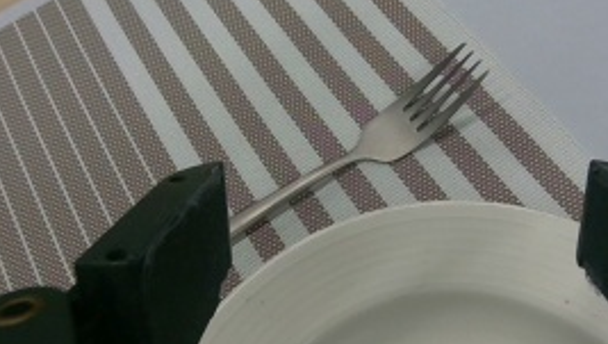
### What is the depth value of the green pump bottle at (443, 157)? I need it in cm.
This photo doesn't show any green pump bottle.

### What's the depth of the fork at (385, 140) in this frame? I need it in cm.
approximately 22 centimetres

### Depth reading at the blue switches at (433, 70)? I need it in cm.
This photo doesn't show any blue switches.

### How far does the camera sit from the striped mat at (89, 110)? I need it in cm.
approximately 27 centimetres

